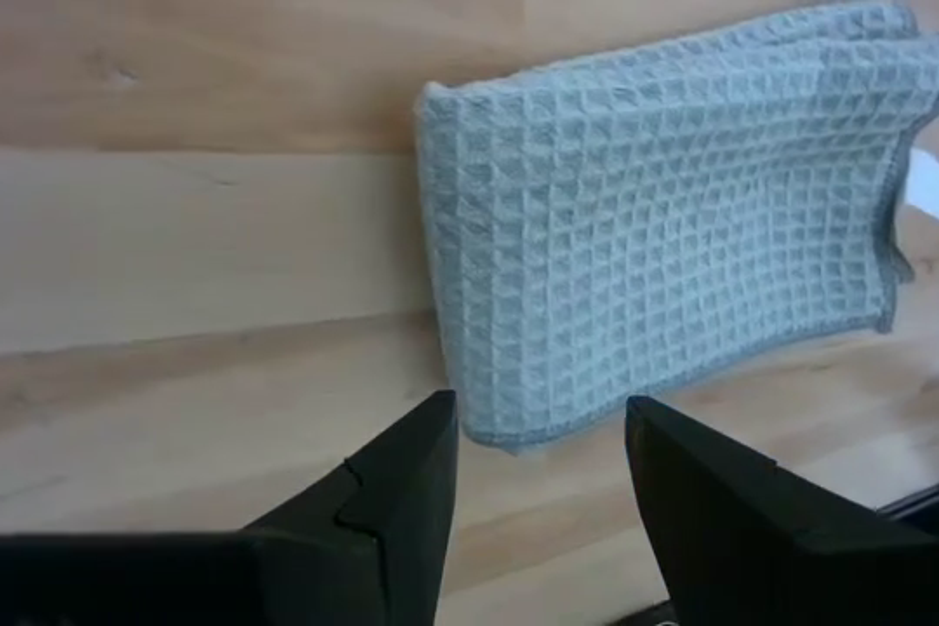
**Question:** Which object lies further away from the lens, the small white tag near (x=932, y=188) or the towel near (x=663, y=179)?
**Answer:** small white tag

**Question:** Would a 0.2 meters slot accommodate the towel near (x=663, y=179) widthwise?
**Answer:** yes

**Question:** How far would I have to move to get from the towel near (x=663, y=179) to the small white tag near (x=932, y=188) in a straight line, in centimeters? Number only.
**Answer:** 18.1

